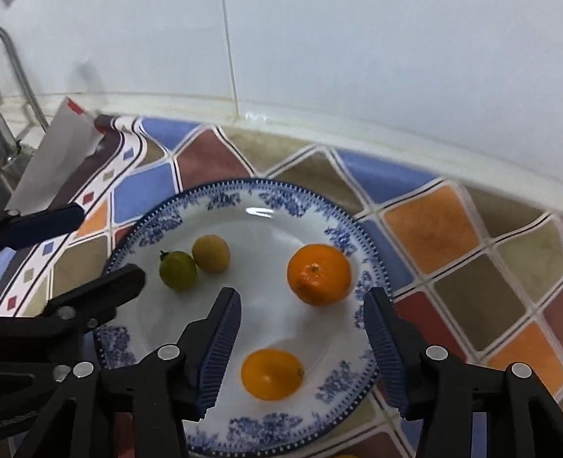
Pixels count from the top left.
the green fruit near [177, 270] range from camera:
205 mm
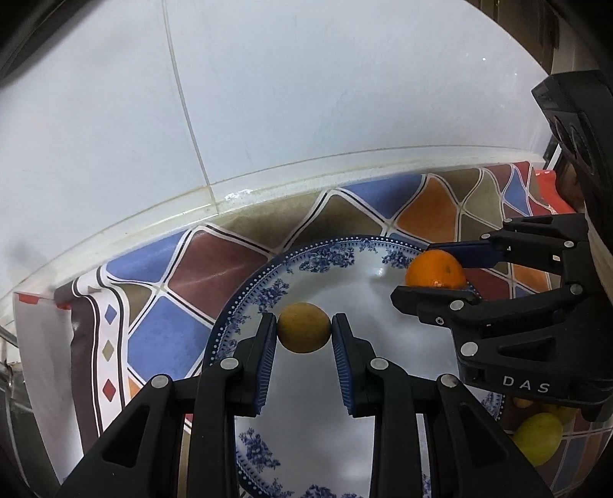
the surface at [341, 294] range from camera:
171 mm
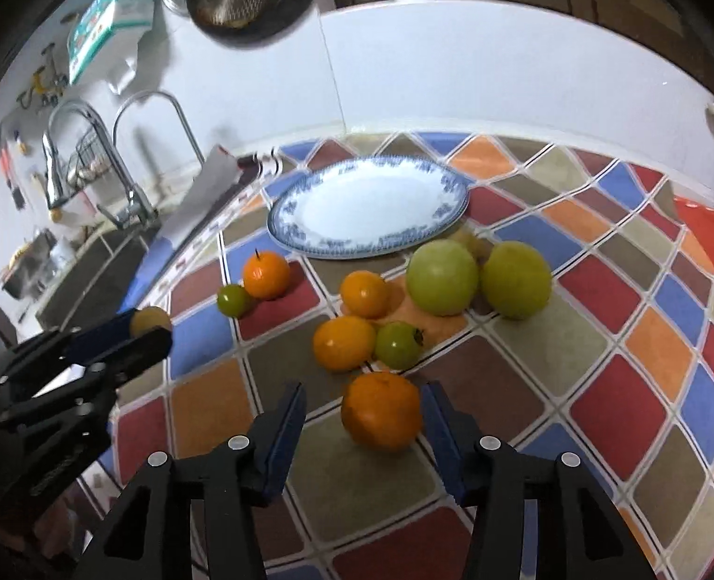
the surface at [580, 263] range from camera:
196 mm
